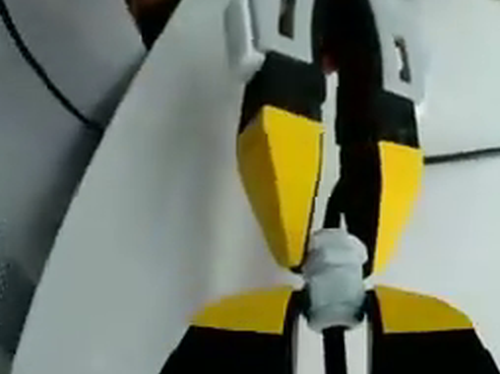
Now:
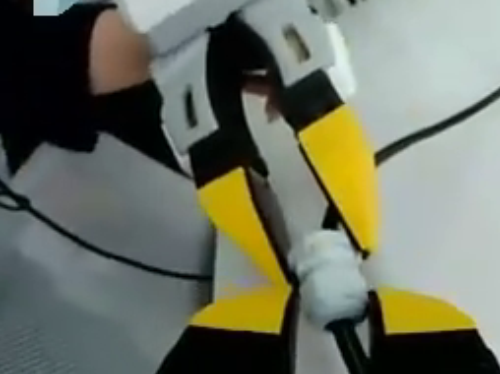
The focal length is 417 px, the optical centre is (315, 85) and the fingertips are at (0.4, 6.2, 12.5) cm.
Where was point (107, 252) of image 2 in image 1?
[22, 43]
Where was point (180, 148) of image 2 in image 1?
[257, 41]
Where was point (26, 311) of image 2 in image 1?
out of view
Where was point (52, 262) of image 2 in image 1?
out of view
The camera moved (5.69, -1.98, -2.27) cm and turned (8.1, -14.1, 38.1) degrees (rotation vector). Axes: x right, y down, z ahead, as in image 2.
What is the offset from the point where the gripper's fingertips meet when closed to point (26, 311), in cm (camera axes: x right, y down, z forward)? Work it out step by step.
Same point in image 1: out of view, so can't triangulate
Depth by eye: about 19.8 cm
Right of the camera: about -19.4 cm
Down from the camera: about 15.1 cm
From the fingertips = (right, down, depth) - fingertips = (-19.4, 15.1, 19.8) - (0.4, 6.2, 12.5) = (-19.8, 8.9, 7.3) cm
Between the fingers? no
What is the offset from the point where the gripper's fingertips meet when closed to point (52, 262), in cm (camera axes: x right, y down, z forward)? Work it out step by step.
Same point in image 1: out of view, so can't triangulate
Depth by eye: about 23.6 cm
Right of the camera: about -18.9 cm
Down from the camera: about 12.7 cm
From the fingertips = (right, down, depth) - fingertips = (-18.9, 12.7, 23.6) - (0.4, 6.2, 12.5) = (-19.3, 6.5, 11.1) cm
Between the fingers? no
